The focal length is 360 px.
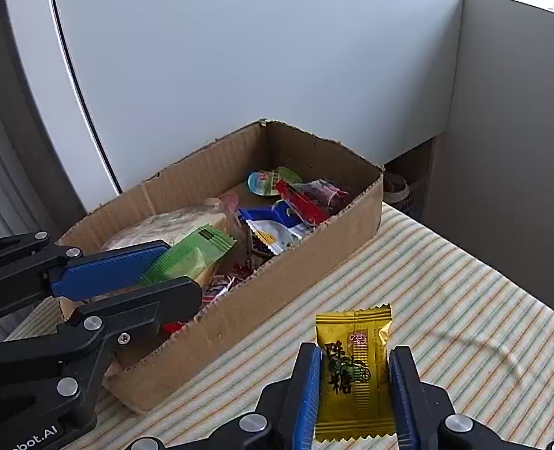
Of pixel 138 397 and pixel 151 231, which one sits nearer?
pixel 138 397

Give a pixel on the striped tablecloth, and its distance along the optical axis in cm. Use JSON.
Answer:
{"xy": [551, 420], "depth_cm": 15.4}

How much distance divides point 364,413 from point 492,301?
19.0cm

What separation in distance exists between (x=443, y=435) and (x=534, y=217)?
2.276ft

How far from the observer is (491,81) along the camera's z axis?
0.530 m

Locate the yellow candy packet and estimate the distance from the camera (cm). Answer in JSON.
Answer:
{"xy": [353, 374], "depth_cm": 10.6}

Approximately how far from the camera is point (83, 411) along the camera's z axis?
8.3 cm

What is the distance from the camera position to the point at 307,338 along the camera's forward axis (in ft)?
0.797

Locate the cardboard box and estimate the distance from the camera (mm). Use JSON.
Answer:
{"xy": [256, 316], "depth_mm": 244}

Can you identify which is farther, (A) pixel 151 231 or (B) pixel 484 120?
(B) pixel 484 120

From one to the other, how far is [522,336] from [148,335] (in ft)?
0.797

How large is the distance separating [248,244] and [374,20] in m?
0.364

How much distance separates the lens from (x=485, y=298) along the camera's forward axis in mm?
235

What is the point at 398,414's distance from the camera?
8.4cm

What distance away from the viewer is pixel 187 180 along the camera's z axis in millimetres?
344

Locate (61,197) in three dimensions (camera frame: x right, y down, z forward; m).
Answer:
(-0.291, -0.044, 0.412)

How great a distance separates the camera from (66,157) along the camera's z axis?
0.928ft

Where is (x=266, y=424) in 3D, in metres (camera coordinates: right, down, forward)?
(-0.004, 0.046, 0.075)

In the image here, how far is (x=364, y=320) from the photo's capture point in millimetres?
118

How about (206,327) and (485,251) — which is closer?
(206,327)
